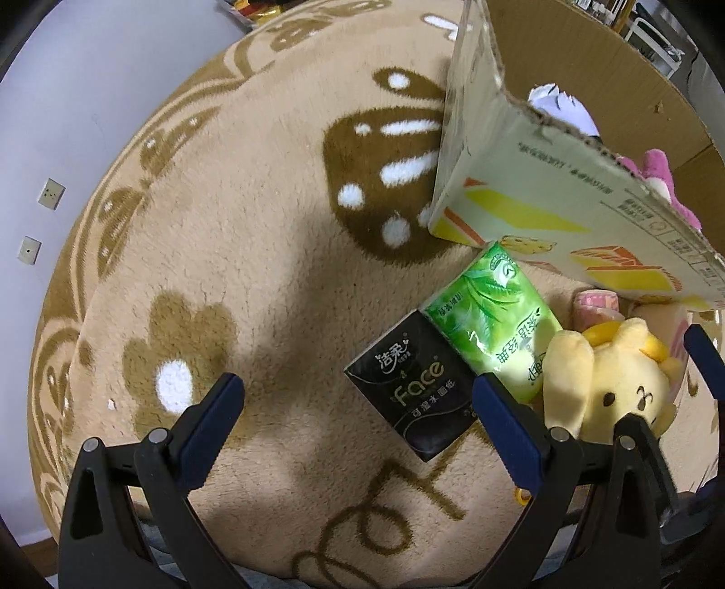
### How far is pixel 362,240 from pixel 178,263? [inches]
Roughly 4.9 inches.

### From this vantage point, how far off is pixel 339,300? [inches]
Roughly 6.1 inches.

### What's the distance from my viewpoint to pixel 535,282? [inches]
Roughly 5.9 inches.

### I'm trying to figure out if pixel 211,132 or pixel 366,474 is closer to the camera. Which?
Pixel 366,474.

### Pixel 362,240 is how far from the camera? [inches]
Roughly 6.3 inches.

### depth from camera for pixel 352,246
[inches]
Roughly 6.3 inches.

